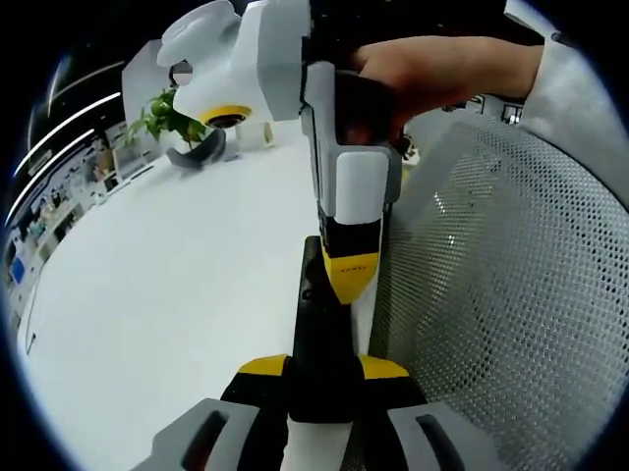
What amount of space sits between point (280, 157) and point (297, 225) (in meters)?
0.272

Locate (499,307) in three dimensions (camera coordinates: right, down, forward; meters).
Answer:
(0.096, 0.031, 0.082)

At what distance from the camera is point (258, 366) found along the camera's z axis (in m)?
0.083

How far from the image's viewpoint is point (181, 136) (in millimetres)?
415

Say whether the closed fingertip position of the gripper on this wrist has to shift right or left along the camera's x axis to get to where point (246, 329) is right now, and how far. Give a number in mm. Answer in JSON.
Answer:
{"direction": "left", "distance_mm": 57}

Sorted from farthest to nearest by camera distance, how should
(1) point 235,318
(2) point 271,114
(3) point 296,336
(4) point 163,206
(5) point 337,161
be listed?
(4) point 163,206 > (1) point 235,318 > (3) point 296,336 > (2) point 271,114 > (5) point 337,161

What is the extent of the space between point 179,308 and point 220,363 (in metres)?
0.073

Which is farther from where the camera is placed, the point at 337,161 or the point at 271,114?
the point at 271,114

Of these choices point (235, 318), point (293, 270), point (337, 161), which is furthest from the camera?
point (293, 270)

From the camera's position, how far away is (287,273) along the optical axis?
7.15 inches

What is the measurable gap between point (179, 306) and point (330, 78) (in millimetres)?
202

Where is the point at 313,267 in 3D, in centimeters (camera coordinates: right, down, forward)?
(-1.0, 1.2, 16.0)

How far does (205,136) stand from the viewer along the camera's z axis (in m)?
0.447

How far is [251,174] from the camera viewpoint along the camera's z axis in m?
0.362

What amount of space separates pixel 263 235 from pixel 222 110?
0.524 feet

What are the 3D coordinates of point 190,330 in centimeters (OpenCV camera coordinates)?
(-11.2, 6.5, 13.7)

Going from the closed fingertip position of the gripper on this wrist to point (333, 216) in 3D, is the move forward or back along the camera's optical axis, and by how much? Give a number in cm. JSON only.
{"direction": "back", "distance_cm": 3.9}

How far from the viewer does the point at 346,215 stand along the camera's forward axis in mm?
83

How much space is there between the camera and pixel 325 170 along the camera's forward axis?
0.072 metres

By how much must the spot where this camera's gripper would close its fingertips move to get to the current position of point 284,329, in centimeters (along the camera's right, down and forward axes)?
(-2.7, 0.6, 1.7)

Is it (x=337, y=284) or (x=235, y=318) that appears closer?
(x=337, y=284)

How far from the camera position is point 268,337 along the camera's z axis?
5.37 inches

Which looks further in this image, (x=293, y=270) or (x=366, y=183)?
(x=293, y=270)

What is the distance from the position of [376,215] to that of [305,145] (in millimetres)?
494

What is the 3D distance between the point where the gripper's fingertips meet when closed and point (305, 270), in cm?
5.1

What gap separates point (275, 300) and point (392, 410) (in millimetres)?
125

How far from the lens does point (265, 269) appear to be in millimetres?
186
